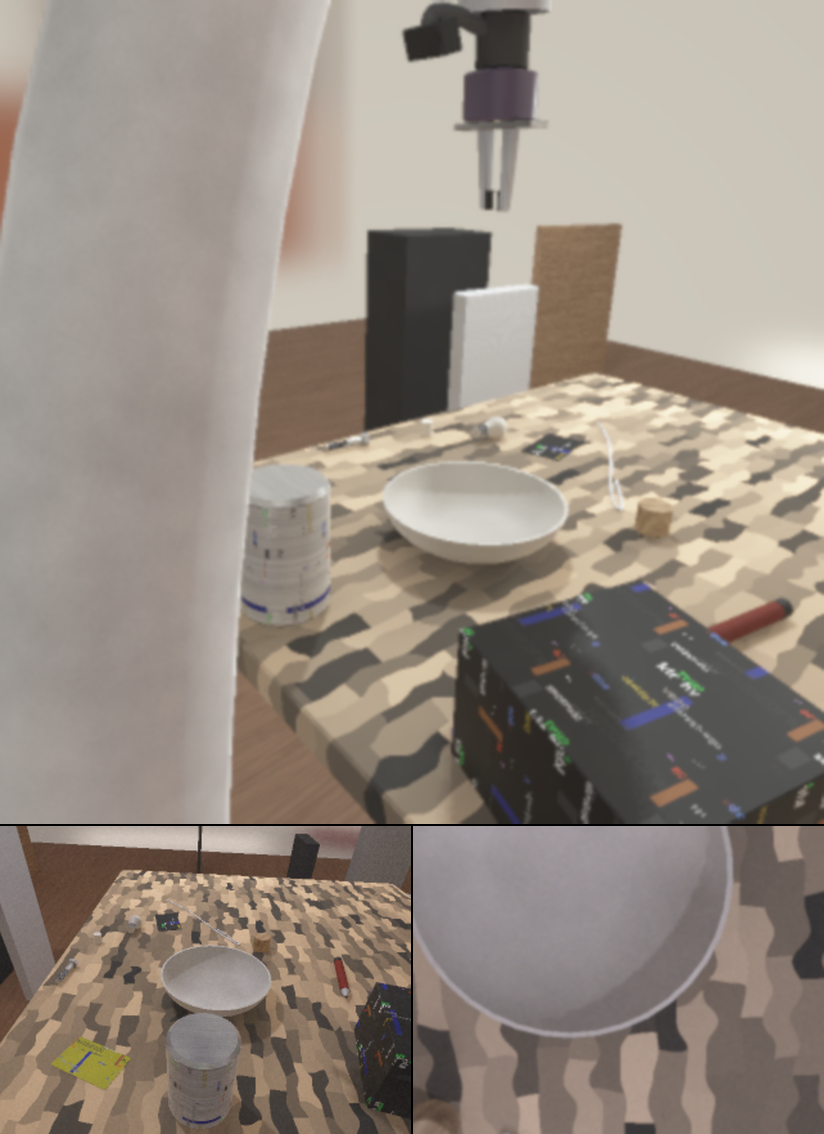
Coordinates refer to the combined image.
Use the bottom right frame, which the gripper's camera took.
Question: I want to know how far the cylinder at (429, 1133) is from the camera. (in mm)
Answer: 433 mm

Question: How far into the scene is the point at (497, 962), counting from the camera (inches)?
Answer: 16.4 in

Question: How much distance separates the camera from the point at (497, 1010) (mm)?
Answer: 399 mm

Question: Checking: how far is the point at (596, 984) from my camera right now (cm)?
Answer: 42.2 cm

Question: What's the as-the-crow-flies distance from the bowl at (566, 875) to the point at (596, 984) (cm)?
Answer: 6.7 cm

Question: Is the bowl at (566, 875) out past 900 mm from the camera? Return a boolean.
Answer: false

